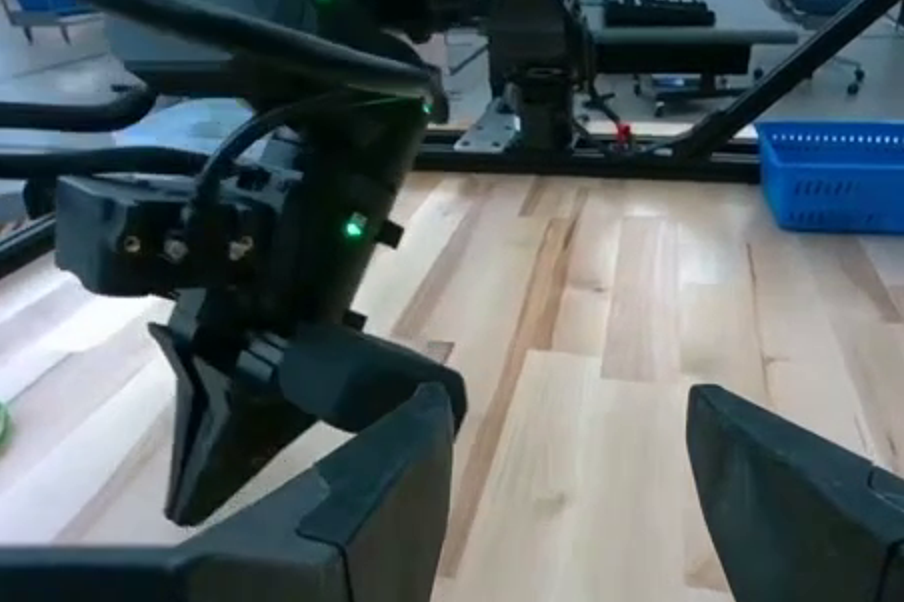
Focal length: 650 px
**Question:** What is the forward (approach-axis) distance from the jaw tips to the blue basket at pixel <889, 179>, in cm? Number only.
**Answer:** 36.5

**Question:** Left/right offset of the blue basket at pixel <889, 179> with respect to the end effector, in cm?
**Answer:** right 25.6

